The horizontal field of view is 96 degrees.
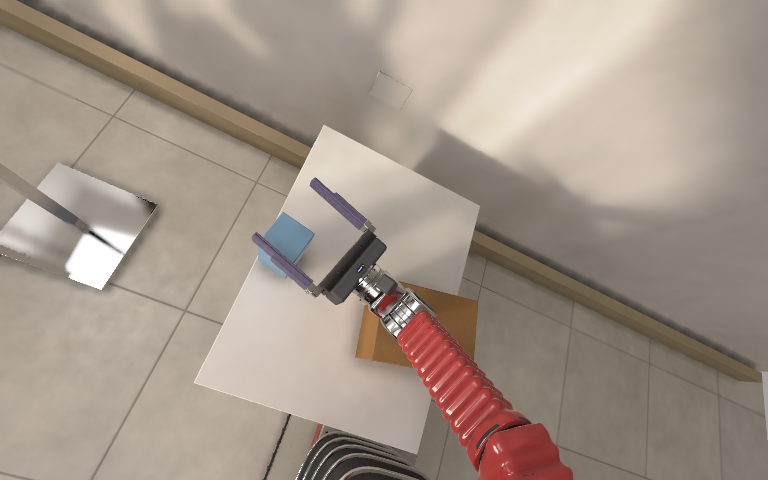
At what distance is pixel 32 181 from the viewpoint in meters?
1.257

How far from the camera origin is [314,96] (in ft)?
4.245

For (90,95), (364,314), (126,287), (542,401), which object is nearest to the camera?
(364,314)

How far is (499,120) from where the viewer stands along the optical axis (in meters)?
1.115

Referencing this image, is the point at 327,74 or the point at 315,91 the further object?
the point at 315,91

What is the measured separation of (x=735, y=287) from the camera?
1519 mm

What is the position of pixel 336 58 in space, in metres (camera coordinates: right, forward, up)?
(-0.151, 1.103, 0.577)

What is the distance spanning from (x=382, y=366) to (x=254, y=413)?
807mm

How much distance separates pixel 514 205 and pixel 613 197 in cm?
36.1

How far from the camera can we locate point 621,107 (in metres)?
0.941

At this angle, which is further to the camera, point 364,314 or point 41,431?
point 41,431

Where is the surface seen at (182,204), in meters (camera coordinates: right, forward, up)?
(-0.817, 1.408, 0.144)

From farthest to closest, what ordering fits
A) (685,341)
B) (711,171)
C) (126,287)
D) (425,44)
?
(685,341)
(126,287)
(711,171)
(425,44)

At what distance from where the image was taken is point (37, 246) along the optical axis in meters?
1.188

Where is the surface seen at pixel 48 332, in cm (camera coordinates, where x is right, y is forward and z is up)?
(-112.3, 116.2, -31.0)

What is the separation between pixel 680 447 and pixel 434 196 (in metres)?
2.250

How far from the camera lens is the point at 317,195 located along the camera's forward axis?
82.5 cm

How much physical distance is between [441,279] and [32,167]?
5.006 ft

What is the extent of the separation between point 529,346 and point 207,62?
1.935 metres

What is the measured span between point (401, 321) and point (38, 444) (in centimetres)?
131.9

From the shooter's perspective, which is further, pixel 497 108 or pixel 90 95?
pixel 90 95

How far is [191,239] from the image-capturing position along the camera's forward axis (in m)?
1.385

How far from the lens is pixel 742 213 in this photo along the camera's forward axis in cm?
113.5
